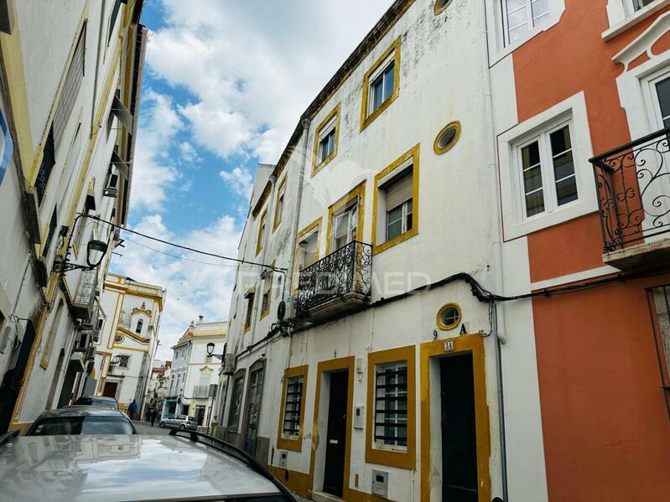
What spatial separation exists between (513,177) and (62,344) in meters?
15.1

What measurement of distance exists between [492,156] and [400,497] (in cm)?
551

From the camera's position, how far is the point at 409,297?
26.1ft

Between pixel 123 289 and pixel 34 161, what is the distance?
3798 cm

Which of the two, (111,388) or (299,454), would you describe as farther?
(111,388)

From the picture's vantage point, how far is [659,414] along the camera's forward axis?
434cm

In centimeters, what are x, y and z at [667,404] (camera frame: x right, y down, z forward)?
(326, 150, 430)

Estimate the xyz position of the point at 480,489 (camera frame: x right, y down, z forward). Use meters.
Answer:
(1.88, 3.08, 5.67)

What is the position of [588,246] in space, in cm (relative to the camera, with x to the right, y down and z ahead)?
(309, -5, 535)

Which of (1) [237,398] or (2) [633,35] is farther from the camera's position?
(1) [237,398]

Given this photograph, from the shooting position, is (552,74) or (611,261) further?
(552,74)

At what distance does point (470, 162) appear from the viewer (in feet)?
24.4

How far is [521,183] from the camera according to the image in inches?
258

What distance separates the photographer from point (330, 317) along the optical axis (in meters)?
10.2

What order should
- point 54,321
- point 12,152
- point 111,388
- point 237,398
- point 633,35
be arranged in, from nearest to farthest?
point 12,152 < point 633,35 < point 54,321 < point 237,398 < point 111,388

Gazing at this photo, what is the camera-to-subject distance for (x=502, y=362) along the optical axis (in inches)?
233

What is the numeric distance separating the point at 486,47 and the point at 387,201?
3.57 m

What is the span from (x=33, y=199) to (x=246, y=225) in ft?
63.1

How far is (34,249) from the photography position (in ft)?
21.8

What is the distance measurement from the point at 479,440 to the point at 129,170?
1665cm

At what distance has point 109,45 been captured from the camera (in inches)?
371

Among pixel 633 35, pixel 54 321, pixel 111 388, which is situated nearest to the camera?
pixel 633 35

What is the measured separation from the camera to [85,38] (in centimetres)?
640
